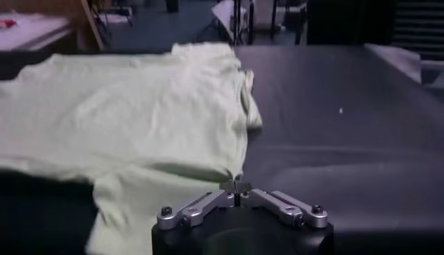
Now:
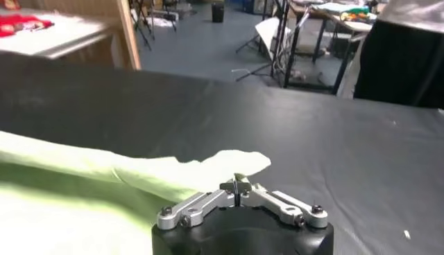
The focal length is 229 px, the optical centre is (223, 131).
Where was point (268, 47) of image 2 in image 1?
[228, 27]
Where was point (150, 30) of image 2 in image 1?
[105, 28]
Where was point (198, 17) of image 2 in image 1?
[152, 9]
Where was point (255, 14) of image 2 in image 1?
[209, 0]
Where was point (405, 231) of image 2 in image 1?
[340, 112]
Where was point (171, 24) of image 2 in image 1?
[125, 19]
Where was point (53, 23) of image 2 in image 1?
[14, 22]
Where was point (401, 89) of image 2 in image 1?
[341, 38]
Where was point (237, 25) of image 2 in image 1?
[193, 12]
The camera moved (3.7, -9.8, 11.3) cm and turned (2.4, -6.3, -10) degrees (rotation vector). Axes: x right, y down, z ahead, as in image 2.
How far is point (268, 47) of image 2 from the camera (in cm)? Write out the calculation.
Same point in image 1: (228, 27)
Lens distortion: small
Corrected for the turn = (228, 27) rotated by (-2.4, 6.3, 10) degrees = (270, 42)
Disparity in y = 42 - 47 = -5 px, too small to triangulate
Depth by eye ≈ 299.3 cm
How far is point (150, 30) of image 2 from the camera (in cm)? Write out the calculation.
Same point in image 1: (105, 28)
Lens distortion: small
Corrected for the turn = (105, 28) rotated by (-2.4, 6.3, 10) degrees = (154, 28)
Disparity in x = 154 - 150 = 4 px, too small to triangulate
Depth by eye ≈ 384.7 cm
